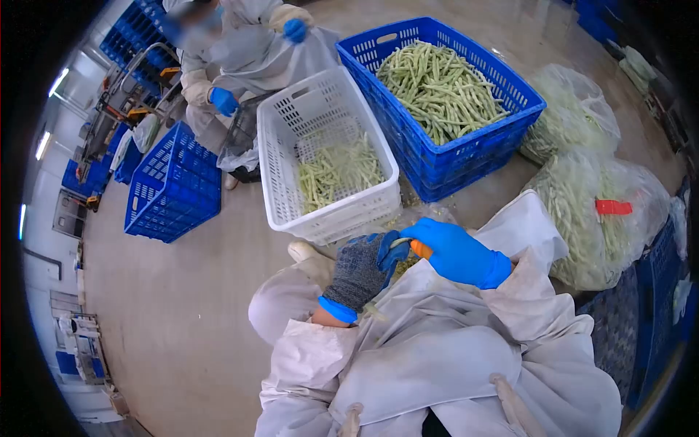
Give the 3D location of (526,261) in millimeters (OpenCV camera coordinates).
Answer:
(205, 39, 227)

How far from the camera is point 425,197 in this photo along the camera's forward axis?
2.732 feet

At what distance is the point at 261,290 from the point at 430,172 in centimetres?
54.2

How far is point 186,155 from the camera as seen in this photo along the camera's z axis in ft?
3.02

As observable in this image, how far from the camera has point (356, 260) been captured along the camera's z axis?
0.30m

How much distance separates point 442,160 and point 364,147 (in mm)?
432

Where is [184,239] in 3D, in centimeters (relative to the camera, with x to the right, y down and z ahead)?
(-114.7, 5.7, 109.2)

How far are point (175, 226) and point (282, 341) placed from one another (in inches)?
48.09

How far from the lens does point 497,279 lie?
0.787 ft

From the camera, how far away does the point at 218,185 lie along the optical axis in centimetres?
114.9

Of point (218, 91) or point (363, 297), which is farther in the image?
point (218, 91)

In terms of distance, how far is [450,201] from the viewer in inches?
33.67

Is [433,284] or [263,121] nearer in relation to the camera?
[433,284]

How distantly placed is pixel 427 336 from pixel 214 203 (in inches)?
50.57

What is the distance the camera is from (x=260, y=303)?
447 mm

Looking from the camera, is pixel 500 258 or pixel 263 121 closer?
pixel 500 258

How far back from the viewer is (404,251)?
33.1 cm

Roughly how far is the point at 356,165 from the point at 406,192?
0.781 ft

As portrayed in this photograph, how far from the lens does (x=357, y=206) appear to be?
0.68 meters

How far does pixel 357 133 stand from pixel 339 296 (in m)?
0.91

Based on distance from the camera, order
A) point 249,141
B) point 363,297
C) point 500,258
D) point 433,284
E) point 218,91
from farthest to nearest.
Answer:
point 249,141
point 218,91
point 433,284
point 363,297
point 500,258

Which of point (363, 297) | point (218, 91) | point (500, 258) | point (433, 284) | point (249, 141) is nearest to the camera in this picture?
point (500, 258)

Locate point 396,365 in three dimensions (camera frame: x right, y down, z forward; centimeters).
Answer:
(4.3, 17.6, 25.3)
